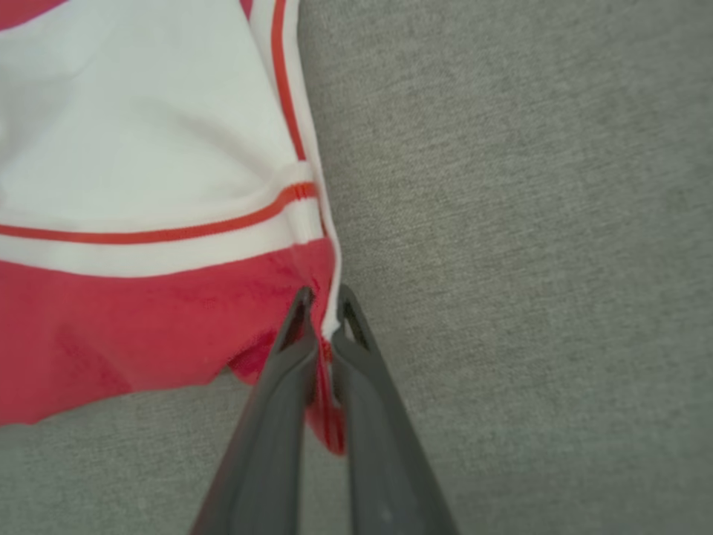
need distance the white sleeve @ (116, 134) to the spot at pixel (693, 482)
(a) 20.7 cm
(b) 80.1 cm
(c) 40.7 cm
(a)
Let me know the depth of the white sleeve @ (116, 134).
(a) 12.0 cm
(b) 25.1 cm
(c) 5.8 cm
(a)
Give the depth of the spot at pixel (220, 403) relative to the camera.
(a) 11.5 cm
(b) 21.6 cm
(a)
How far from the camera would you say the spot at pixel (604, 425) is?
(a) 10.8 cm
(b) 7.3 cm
(a)
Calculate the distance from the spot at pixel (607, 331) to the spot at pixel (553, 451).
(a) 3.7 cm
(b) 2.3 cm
(a)
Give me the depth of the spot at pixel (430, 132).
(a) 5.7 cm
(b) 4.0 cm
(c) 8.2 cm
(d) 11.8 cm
(d)
